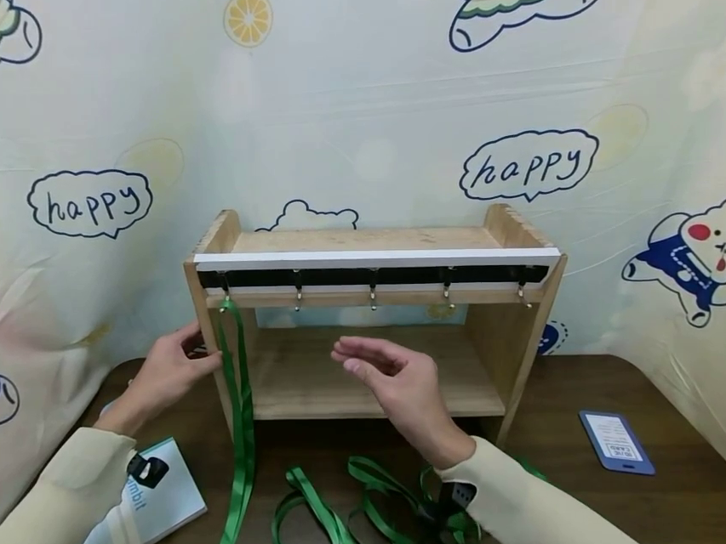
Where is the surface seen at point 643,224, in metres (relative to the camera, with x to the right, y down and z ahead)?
(0.437, -0.082, 0.661)

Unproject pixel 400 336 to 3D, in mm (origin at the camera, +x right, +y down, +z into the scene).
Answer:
(67, 129, 738)

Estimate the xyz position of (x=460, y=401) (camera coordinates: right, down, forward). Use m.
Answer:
(0.138, 0.205, 0.588)

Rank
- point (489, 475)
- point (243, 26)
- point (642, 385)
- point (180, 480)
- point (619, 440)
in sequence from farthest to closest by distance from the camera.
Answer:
point (642, 385) → point (619, 440) → point (180, 480) → point (243, 26) → point (489, 475)

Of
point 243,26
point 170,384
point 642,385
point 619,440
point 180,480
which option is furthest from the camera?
point 642,385

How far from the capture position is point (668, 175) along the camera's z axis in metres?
0.608

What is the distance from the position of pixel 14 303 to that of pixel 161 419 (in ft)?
0.992

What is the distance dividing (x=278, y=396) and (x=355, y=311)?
0.235 metres

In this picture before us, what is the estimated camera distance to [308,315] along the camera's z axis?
741mm

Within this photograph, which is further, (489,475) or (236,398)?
(236,398)

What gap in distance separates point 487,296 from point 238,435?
1.229 feet

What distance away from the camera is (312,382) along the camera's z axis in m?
0.598

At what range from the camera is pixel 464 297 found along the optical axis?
45.2 centimetres

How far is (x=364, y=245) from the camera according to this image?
56.7 cm

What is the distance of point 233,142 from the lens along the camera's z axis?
1.764 ft

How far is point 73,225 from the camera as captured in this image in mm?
537

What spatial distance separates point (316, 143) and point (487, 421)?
1.781 feet

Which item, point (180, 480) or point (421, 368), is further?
point (180, 480)

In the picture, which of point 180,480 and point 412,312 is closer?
point 180,480

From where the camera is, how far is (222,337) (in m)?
0.451

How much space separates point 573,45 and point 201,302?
0.536m

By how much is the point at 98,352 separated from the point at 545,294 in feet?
2.485

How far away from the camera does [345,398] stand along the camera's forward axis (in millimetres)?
574
